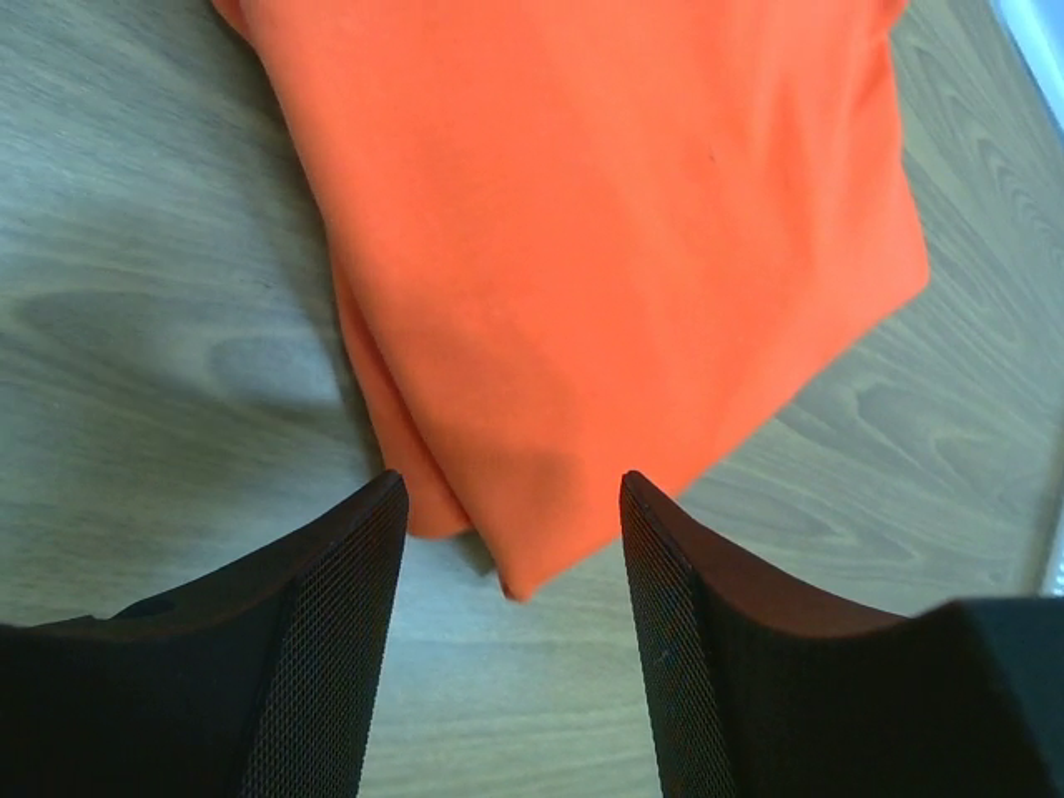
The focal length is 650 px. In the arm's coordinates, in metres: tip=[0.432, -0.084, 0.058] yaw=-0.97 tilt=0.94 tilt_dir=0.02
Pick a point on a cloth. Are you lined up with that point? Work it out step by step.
Cloth: at (615, 216)
Going straight down, the gripper lands at: (463, 462)
Error right in the image ≈ 0.047 m
Error up in the image ≈ 0.063 m
Image right, in the arm's axes = (cos(yaw), sin(yaw)) = (cos(-0.97), sin(-0.97)) = (0.565, -0.825)
Image up, in the arm's axes = (-sin(yaw), cos(yaw)) = (0.825, 0.565)
Move = error right · image right + error up · image up = 0.047 · (0.565, -0.825) + 0.063 · (0.825, 0.565) = (0.079, -0.003) m
Target = tip + move = (0.432, -0.084) + (0.079, -0.003) = (0.511, -0.087) m
Length of the move = √(0.079² + (-0.003)²) = 0.079 m
Lined up (within 0.02 m)? 0.079 ≥ 0.02, so no
